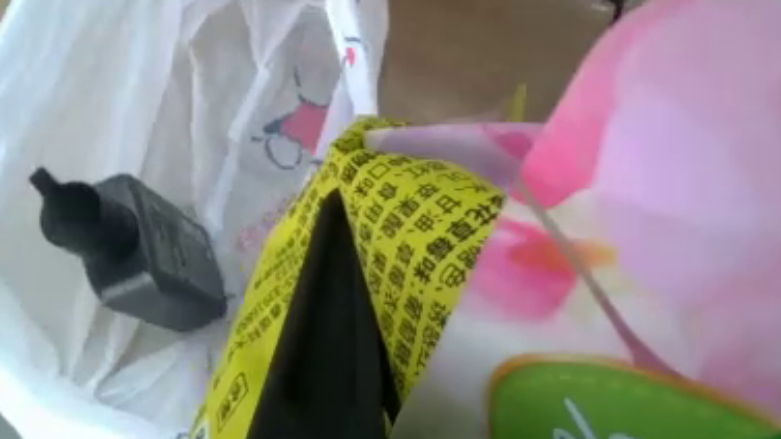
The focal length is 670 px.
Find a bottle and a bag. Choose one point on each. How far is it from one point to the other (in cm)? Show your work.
Bottle: pixel (110, 222), depth ≈ 30.2 cm
Bag: pixel (181, 69), depth ≈ 43.5 cm
Difference across the image ≈ 10.4 cm
Depth difference = 43.5 - 30.2 = 13.3 cm
Total distance = sqrt(difference across the image^2 + depth difference^2) = sqrt(10.4^2 + 13.3^2) = 16.9 cm
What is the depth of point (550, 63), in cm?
42.8
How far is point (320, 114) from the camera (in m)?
0.434
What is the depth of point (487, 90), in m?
0.428
